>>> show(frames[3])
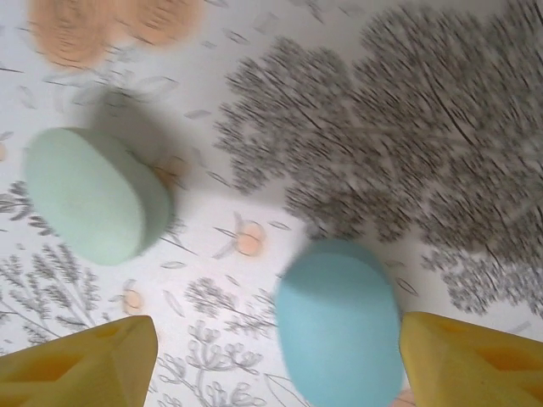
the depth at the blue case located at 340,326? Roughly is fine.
11cm
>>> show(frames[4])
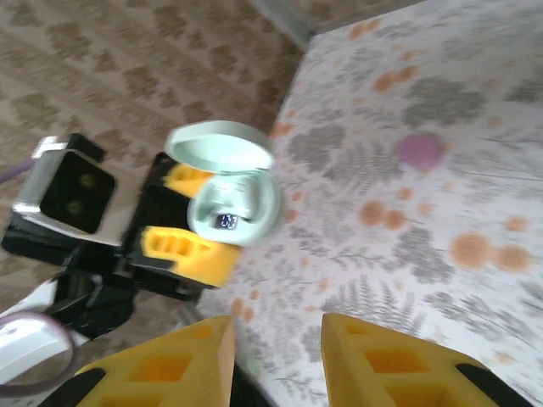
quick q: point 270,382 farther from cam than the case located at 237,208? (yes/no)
Yes
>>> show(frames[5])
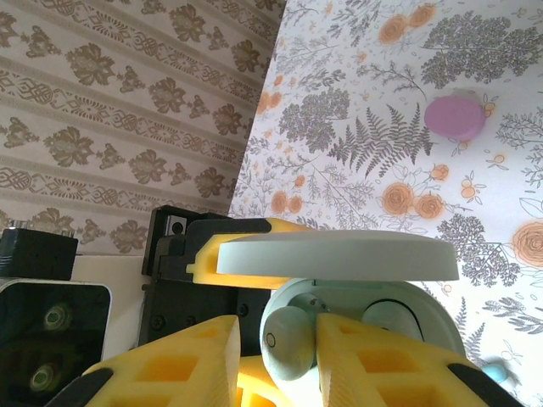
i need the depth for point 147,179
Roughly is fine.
65cm
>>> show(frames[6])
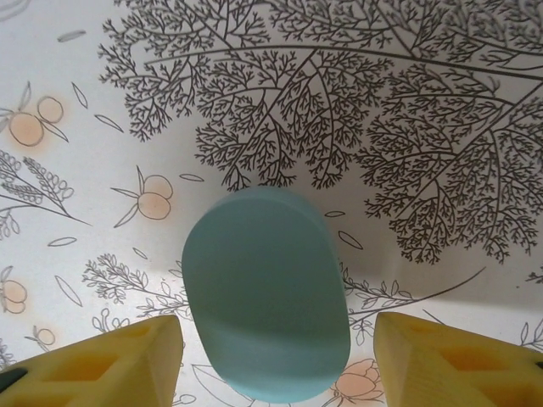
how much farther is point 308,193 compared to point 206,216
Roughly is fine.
2cm
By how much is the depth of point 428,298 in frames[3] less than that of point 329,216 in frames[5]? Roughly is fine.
36cm
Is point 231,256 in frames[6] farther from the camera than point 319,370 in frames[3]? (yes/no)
No
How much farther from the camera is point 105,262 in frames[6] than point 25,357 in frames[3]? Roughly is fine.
5cm
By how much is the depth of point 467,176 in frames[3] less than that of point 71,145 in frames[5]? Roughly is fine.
45cm
